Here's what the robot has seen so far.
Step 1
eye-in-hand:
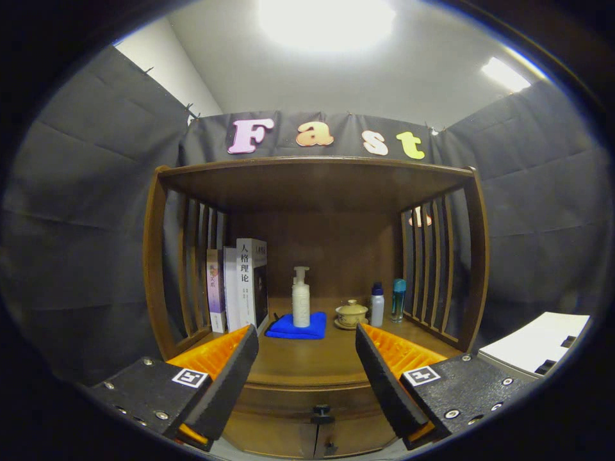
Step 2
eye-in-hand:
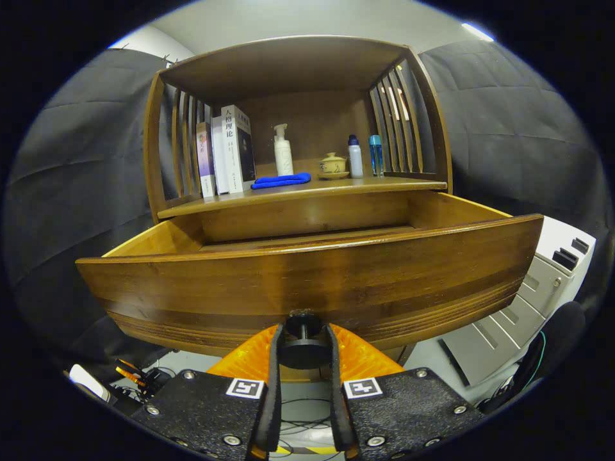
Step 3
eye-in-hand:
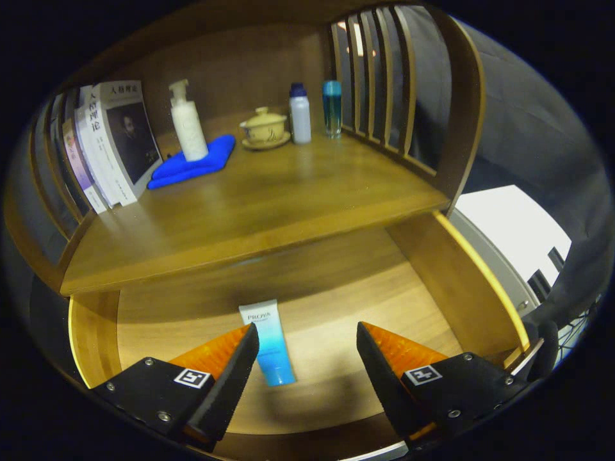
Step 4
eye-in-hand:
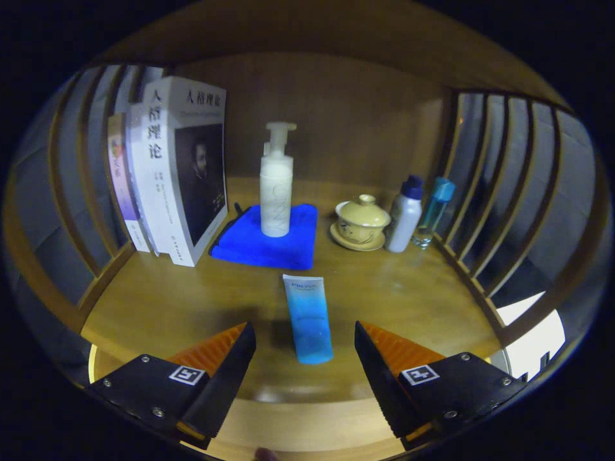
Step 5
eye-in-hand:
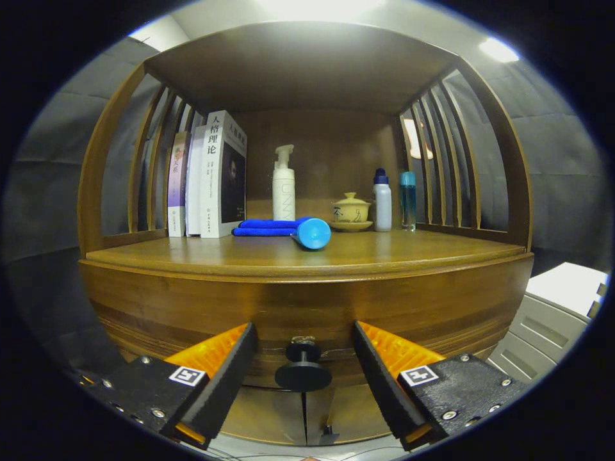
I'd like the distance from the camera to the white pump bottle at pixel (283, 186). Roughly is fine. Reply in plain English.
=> About 39 cm from the camera.
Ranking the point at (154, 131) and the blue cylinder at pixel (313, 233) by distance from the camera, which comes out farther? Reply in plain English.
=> The point at (154, 131) is more distant.
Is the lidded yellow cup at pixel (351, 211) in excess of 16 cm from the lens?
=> Yes.
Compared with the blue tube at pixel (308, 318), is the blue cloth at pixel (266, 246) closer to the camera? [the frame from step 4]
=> No.
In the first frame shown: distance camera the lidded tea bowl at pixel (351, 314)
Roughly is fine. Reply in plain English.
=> That's 47 cm.
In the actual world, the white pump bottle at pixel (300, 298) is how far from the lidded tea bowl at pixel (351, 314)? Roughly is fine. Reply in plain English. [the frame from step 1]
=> Roughly 13 cm in a straight line.
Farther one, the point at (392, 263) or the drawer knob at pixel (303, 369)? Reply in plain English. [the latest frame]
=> I'd go with the point at (392, 263).
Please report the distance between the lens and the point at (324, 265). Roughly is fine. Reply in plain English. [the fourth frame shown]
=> The camera is 28 cm from the point at (324, 265).
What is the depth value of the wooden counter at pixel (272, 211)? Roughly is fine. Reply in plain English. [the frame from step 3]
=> The camera is 20 cm from the wooden counter at pixel (272, 211).
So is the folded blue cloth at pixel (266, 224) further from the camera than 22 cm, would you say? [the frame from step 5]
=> Yes.
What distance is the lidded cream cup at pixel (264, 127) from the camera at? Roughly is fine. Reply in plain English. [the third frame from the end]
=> 30 cm or so.
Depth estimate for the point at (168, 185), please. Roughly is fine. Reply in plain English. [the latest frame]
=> It's about 33 cm away.
